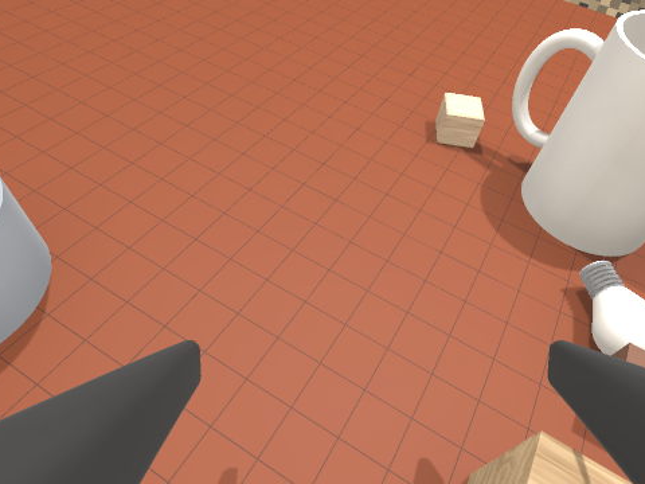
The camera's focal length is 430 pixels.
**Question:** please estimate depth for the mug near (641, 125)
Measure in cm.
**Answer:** 19.3

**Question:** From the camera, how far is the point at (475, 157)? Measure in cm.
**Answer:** 30.0

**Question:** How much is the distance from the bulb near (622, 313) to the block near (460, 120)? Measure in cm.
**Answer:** 15.8

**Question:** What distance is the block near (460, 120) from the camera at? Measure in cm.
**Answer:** 28.9

